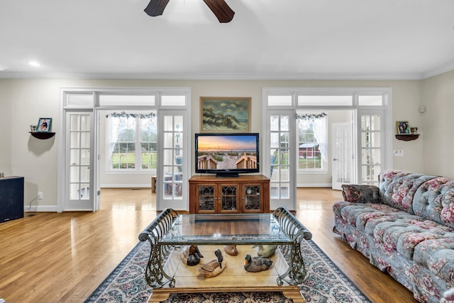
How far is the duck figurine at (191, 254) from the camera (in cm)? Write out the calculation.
Endpoints: (181, 256), (203, 256)
Actual size ≈ 18.8 cm
Apparent size = 203 - 181 = 22 px
Focal length ≈ 230 px
Depth = focal length · actual size / apparent size = 230 · 18.8 / 22 = 196.5 cm
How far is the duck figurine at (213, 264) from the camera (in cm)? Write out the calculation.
Endpoints: (221, 251), (200, 275)
Actual size ≈ 25.3 cm
Apparent size = √((221 - 200)² + (275 - 251)²) = 32 px
Depth = focal length · actual size / apparent size = 230 · 25.3 / 32 = 181.8 cm
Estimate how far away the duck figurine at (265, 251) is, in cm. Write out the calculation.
Endpoints: (252, 247), (277, 247)
Actual size ≈ 22.0 cm
Apparent size = 277 - 252 = 25 px
Depth = focal length · actual size / apparent size = 230 · 22.0 / 25 = 202.4 cm
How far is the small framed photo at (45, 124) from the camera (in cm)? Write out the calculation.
Endpoints: (37, 124), (51, 124)
Actual size ≈ 27.0 cm
Apparent size = 51 - 37 = 14 px
Depth = focal length · actual size / apparent size = 230 · 27.0 / 14 = 443.6 cm
